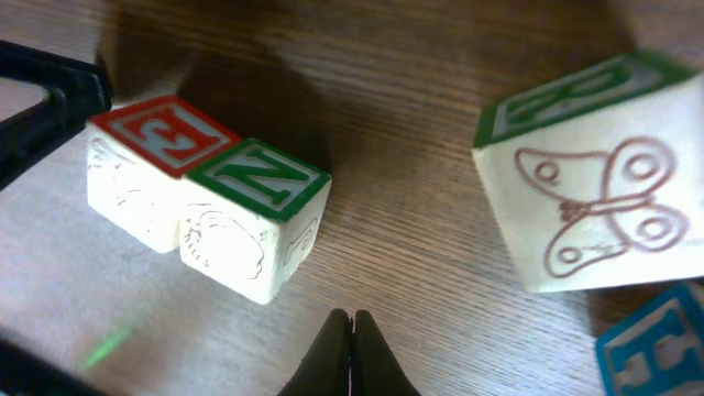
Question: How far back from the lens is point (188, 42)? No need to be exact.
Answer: 104mm

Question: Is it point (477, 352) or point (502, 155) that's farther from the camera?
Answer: point (477, 352)

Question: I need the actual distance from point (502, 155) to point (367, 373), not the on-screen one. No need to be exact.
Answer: 43mm

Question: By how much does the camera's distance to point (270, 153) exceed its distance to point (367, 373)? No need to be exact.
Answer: 42mm

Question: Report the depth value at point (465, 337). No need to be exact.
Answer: 116mm

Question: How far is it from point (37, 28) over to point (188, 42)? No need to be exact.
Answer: 66mm

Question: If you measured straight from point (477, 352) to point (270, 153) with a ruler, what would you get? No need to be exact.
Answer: 92mm

